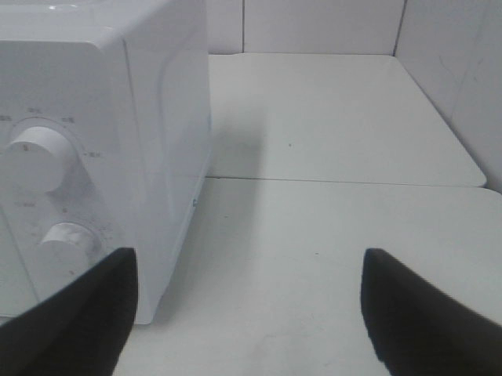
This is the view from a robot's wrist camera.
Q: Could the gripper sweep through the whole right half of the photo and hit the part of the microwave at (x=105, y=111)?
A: no
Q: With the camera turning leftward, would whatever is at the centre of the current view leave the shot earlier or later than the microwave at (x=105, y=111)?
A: earlier
